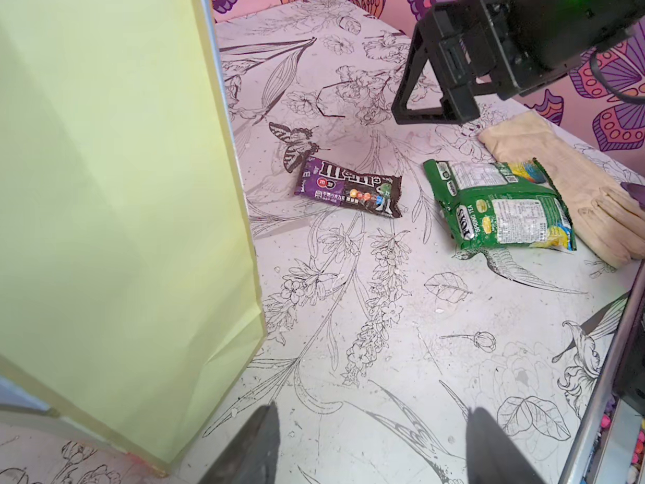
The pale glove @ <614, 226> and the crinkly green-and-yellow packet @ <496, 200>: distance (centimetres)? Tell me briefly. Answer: Going straight from the pale glove @ <614, 226> to the crinkly green-and-yellow packet @ <496, 200> covers 17.3 cm.
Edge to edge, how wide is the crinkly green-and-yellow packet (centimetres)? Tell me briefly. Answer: The crinkly green-and-yellow packet measures 14.4 cm across.
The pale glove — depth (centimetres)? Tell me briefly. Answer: From the lens, the pale glove is about 44.2 cm away.
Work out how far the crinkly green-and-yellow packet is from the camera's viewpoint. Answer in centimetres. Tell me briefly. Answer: The depth of the crinkly green-and-yellow packet is 39.8 cm.
